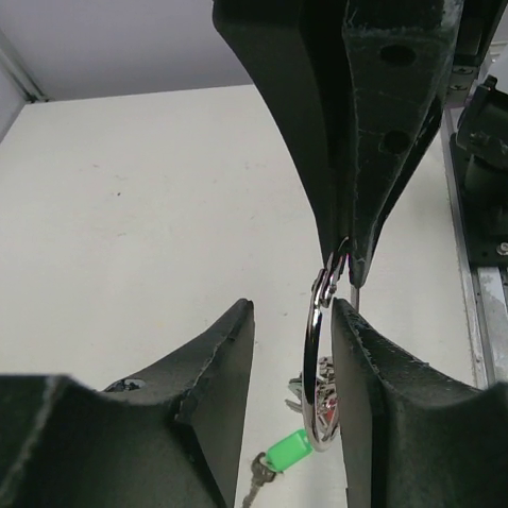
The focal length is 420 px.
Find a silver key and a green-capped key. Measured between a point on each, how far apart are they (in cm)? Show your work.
Silver key: pixel (264, 475), depth ~ 36.5 cm
Green-capped key: pixel (294, 446), depth ~ 37.3 cm
Gap across the image ~ 3.5 cm
Depth gap = 37.3 - 36.5 = 0.8 cm
Straight-line distance = sqrt(gap across the image**2 + depth gap**2) = sqrt(3.5**2 + 0.8**2) = 3.6 cm
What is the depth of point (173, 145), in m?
0.62
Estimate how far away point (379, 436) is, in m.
0.06
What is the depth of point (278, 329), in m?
0.44
